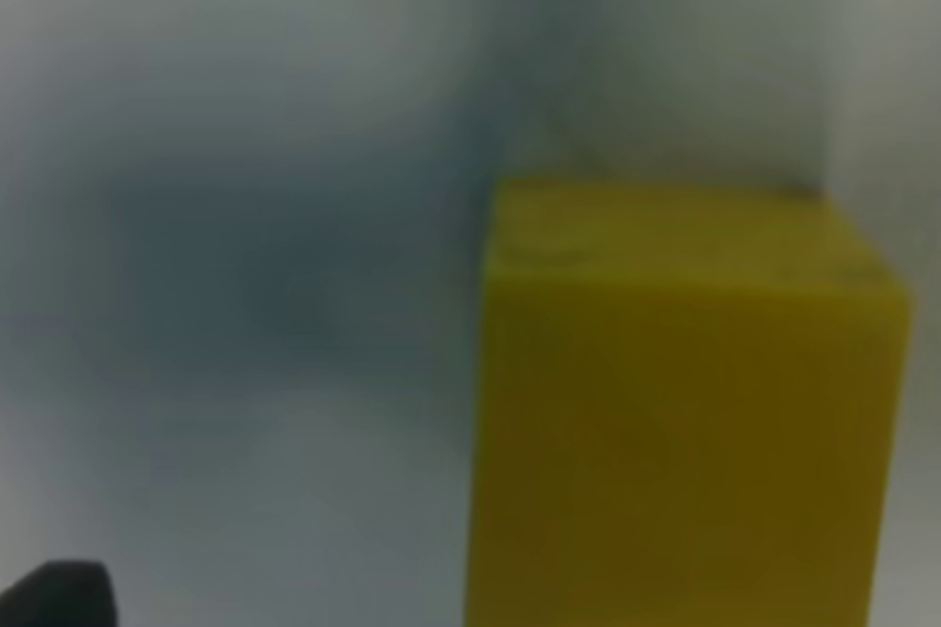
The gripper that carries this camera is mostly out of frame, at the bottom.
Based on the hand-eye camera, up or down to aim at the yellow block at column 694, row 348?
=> up
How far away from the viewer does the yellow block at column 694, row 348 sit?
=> approx. 11.9 cm
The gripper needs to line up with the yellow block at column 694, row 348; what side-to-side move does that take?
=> 0.8 cm to the right
